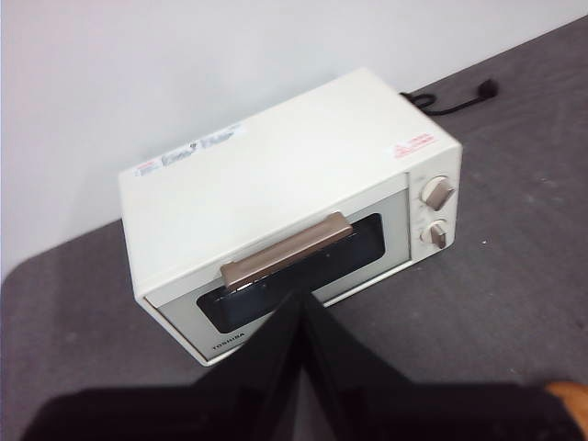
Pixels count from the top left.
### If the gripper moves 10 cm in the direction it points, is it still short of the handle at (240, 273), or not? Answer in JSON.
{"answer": true}

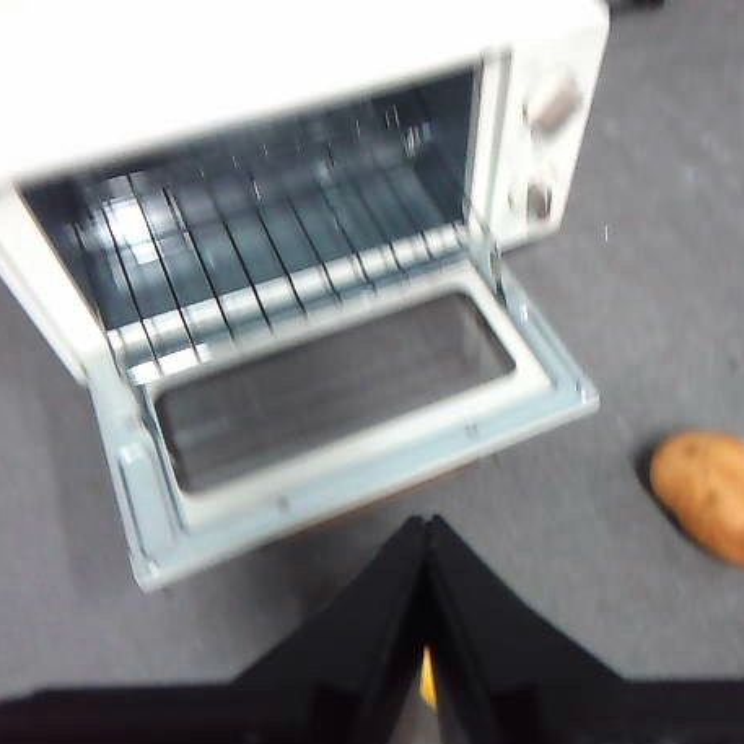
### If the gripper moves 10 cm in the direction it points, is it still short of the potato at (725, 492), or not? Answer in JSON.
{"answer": true}

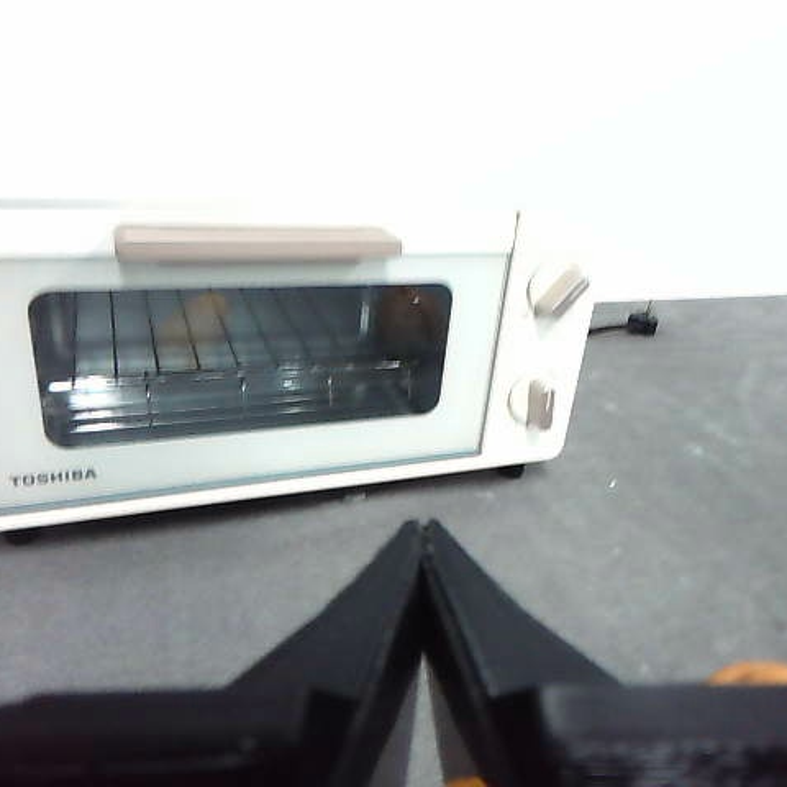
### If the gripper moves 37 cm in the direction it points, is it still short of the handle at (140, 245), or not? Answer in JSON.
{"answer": false}

